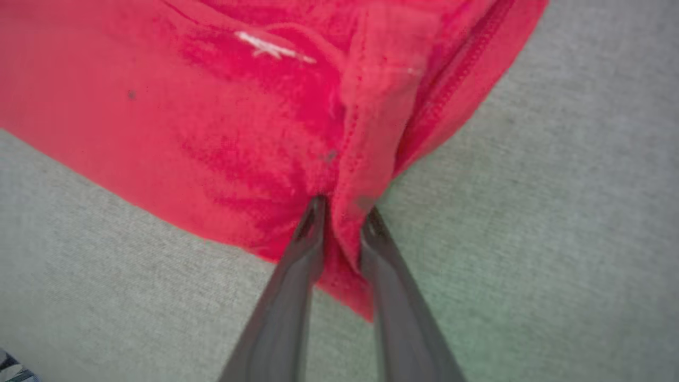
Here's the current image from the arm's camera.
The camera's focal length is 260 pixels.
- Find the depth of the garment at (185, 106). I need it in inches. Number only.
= 4.0
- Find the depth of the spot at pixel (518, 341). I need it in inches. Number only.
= 3.6
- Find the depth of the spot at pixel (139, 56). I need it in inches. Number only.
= 4.1
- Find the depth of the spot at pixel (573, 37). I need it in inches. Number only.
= 3.5
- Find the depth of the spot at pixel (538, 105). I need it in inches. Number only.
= 3.5
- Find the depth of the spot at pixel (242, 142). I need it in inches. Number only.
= 3.9
